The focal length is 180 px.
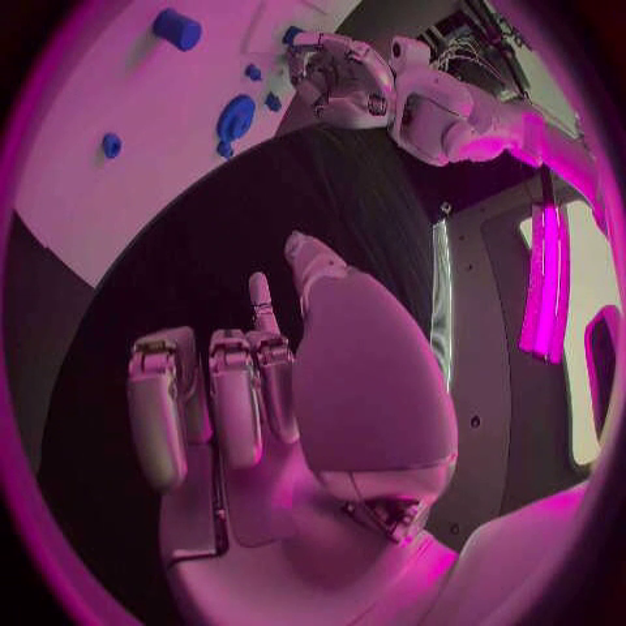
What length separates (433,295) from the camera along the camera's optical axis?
5.392 ft

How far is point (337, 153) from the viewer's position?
3.360ft

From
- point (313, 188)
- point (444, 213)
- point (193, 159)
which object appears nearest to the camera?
point (193, 159)

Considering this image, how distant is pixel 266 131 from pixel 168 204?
215mm

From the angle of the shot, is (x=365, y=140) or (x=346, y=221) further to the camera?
(x=365, y=140)

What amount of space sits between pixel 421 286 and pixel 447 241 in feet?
3.21

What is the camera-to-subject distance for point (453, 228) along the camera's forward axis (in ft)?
5.98

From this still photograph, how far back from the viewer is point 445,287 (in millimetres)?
1566

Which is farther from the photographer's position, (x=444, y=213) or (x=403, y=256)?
(x=444, y=213)

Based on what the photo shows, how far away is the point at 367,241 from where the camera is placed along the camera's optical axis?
102.5 cm

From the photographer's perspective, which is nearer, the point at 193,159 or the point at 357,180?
the point at 193,159

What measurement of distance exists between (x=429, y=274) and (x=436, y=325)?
510 mm

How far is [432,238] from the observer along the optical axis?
2.06m

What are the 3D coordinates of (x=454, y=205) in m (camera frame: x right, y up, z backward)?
(2.137, 1.260, -1.864)

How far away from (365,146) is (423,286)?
1.22 m

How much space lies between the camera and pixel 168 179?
153mm

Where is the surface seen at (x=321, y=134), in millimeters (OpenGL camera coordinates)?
(87, 970, -964)

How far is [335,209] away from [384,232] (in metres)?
0.49

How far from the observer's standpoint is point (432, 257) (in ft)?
6.15

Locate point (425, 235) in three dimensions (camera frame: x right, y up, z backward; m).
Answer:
(1.486, 0.786, -1.861)

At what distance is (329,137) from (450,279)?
167.6cm

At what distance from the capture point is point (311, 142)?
0.87m

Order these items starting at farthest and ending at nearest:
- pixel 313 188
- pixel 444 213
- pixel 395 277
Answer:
pixel 444 213
pixel 395 277
pixel 313 188
